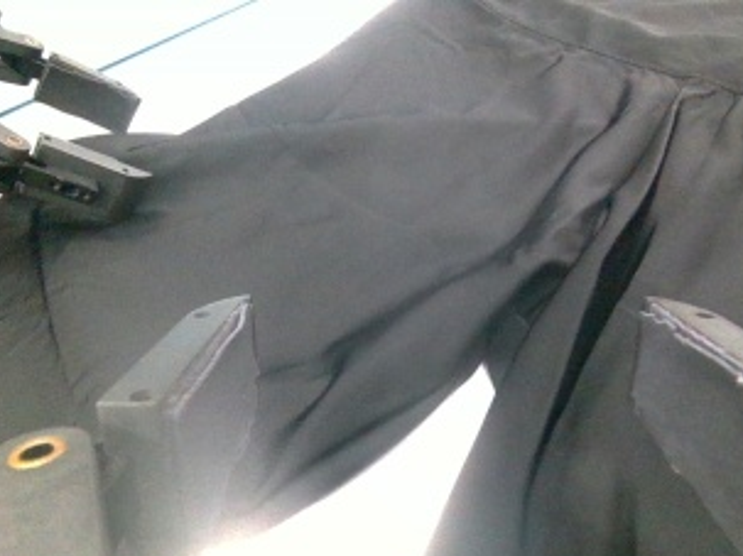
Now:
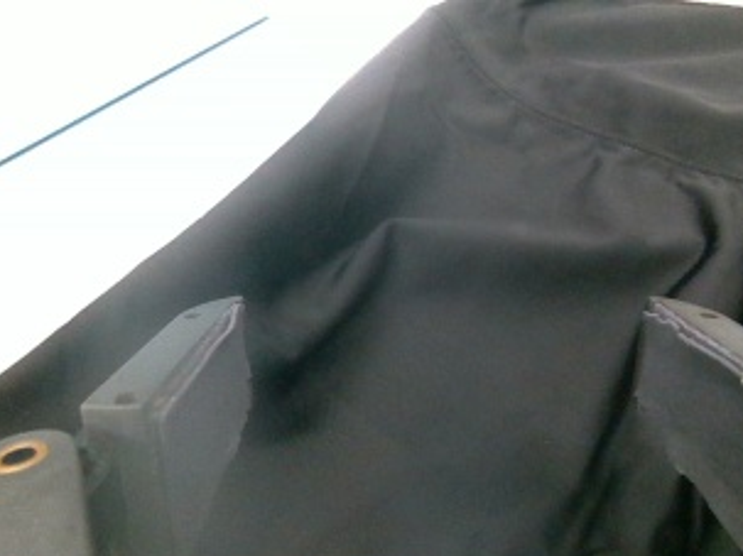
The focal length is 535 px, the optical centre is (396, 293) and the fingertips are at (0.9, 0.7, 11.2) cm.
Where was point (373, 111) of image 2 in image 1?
[389, 32]
